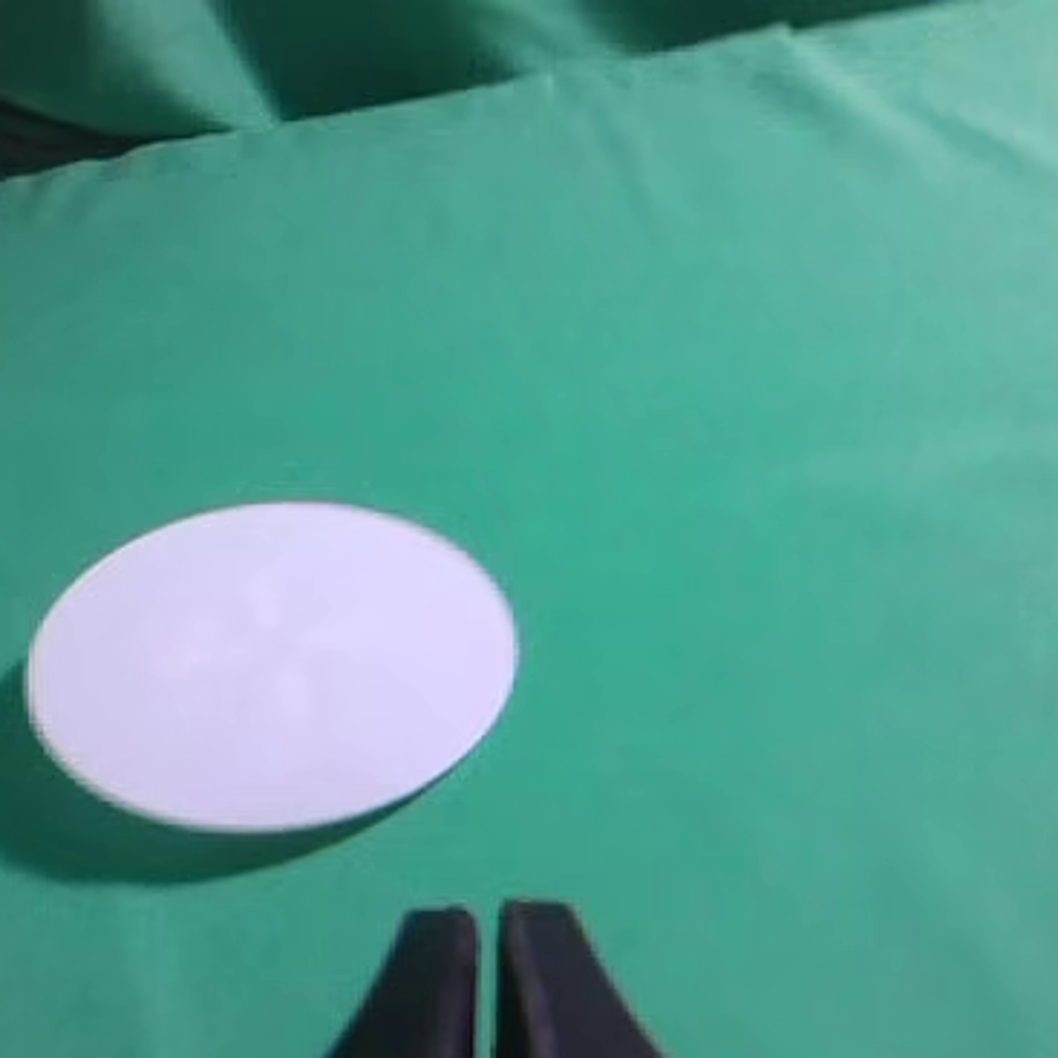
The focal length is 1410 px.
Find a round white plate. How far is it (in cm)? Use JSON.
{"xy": [278, 667], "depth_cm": 34.5}
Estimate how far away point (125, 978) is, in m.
0.286
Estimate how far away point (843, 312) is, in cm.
46.1
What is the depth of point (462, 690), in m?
0.336
